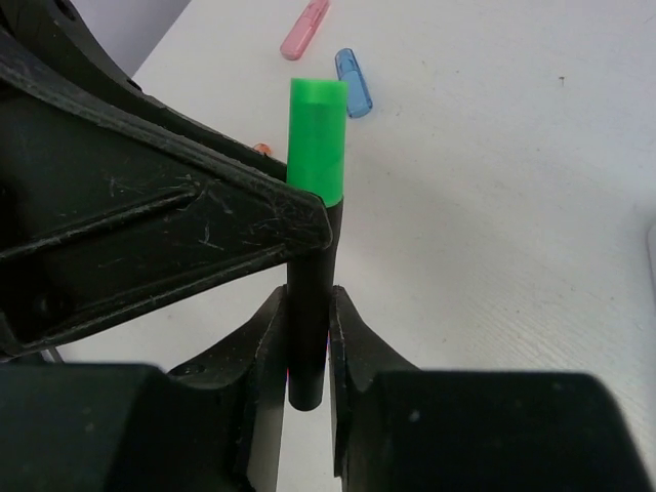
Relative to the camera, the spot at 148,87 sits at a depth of 55.2 centimeters.
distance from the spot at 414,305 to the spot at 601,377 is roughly 13.6 centimeters
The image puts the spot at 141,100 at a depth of 12.6 centimeters.
